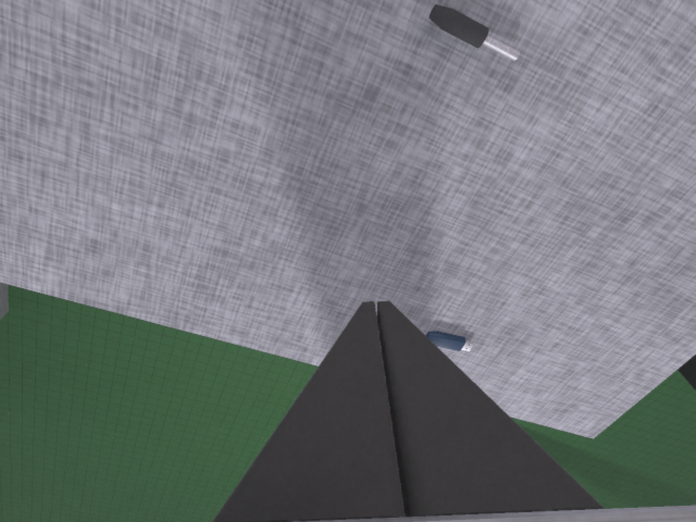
true distance the spot at pixel (117, 486) to the plug at (469, 30) (mm) = 2368
the spot at pixel (660, 75) distance from lens (mm) = 195
measured distance the spot at pixel (91, 27) to the spot at pixel (660, 75) (mm) = 250
the plug at (469, 30) or the spot at pixel (371, 258) farther away = spot at pixel (371, 258)
the spot at pixel (117, 486) depth (from camera) (mm) = 1948
depth difference (the spot at pixel (429, 265) farther than the spot at pixel (91, 27)) (mm) = 73
the spot at pixel (10, 449) behind the spot at pixel (177, 141) (depth) (mm) = 1564
